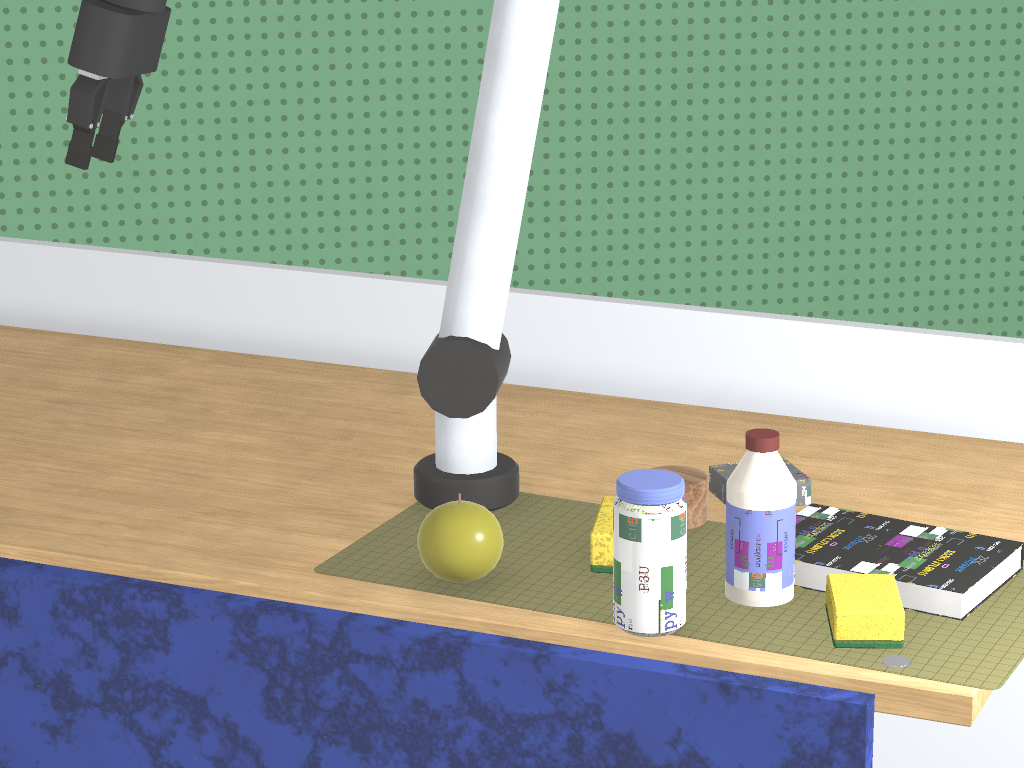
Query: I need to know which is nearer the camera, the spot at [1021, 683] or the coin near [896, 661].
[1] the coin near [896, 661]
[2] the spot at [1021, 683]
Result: [1] the coin near [896, 661]
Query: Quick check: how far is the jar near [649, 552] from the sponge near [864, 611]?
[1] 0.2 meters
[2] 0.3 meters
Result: [1] 0.2 meters
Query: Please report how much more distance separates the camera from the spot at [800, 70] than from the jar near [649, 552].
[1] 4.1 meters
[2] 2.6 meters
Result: [2] 2.6 meters
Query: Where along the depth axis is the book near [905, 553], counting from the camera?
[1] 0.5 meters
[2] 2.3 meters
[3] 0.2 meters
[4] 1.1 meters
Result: [2] 2.3 meters
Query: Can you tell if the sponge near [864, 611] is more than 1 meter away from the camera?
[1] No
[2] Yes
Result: [2] Yes
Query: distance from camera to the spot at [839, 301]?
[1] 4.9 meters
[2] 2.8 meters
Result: [1] 4.9 meters
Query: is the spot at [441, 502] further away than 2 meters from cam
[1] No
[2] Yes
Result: [2] Yes
